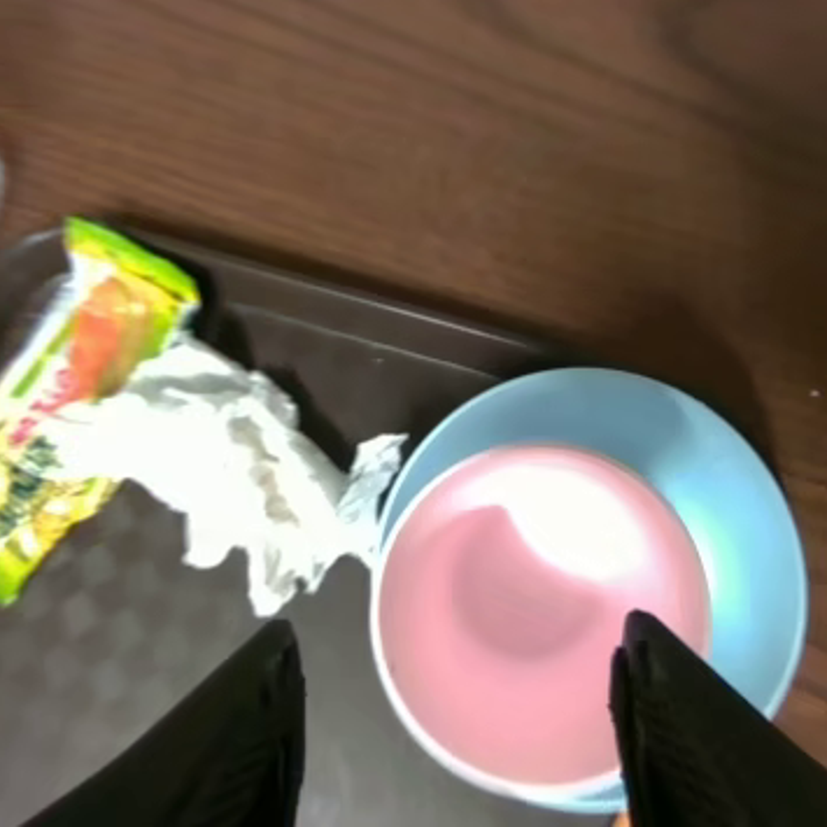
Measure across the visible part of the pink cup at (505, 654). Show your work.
Actual span ≈ 7.8 cm
Edges: (436, 755), (630, 472)
Apparent span = √((630 − 436)² + (755 − 472)²) = 343 px
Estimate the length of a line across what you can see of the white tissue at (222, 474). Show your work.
Actual span ≈ 6.5 cm
Edges: (184, 556), (267, 379)
Apparent span = √((267 − 184)² + (556 − 379)²) = 195 px
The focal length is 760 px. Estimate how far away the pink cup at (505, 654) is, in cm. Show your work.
Depth = focal length × actual span ÷ apparent span = 760 × 7.8 ÷ 343 = 17.3 cm
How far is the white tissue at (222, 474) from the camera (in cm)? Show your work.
Depth = focal length × actual span ÷ apparent span = 760 × 6.5 ÷ 195 = 25.3 cm
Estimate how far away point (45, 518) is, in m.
0.258
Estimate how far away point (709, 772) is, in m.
0.063
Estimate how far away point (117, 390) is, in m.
0.260
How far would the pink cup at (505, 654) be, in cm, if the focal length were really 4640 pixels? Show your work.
Depth = focal length × actual span ÷ apparent span = 4640 × 7.8 ÷ 343 = 105.5 cm
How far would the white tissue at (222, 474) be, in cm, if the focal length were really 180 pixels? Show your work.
Depth = focal length × actual span ÷ apparent span = 180 × 6.5 ÷ 195 = 6.0 cm
